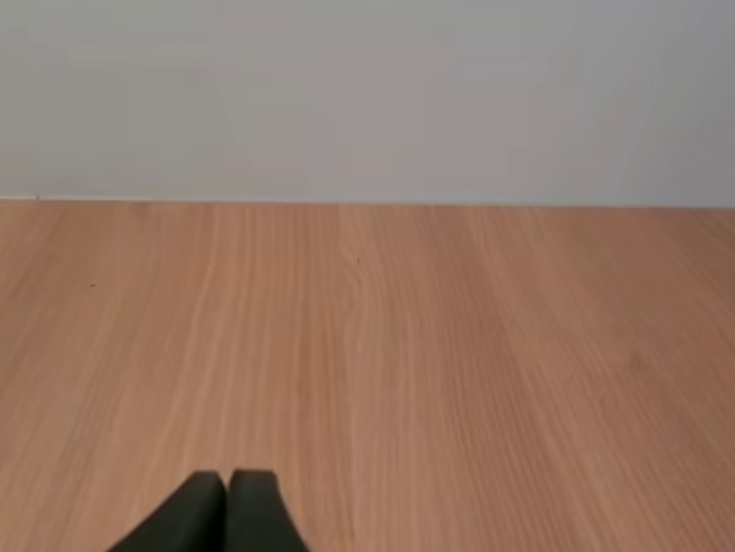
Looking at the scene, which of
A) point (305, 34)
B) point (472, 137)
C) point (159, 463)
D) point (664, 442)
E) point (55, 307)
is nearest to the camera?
point (159, 463)

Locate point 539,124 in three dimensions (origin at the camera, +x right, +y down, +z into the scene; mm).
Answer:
(108, -95, 471)

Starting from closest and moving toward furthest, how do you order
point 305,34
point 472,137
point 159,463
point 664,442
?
point 159,463, point 664,442, point 305,34, point 472,137

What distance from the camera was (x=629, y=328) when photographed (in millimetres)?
388

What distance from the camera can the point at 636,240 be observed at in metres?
0.467

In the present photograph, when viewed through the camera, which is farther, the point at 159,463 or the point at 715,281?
the point at 715,281

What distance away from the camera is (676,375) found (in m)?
0.358

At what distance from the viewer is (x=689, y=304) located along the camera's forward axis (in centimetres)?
41.0

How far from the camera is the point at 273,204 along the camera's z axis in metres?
0.485

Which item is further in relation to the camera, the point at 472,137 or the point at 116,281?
the point at 472,137

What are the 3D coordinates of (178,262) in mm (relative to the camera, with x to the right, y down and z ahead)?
(-110, -8, 418)

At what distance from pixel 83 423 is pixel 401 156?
26.5 centimetres

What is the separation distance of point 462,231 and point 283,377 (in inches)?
7.05

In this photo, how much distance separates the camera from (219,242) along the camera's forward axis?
43.9 cm

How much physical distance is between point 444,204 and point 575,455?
22.8cm

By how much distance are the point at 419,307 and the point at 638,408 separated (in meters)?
0.119

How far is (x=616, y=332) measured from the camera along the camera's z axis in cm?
38.4

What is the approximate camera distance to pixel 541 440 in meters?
0.314

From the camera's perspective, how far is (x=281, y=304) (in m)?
0.389

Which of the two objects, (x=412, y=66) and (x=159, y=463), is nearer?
(x=159, y=463)

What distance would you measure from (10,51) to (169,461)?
0.282 metres

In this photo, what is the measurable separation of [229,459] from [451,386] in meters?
0.109

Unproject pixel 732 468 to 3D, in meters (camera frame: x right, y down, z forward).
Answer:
(0.151, 0.080, 0.308)
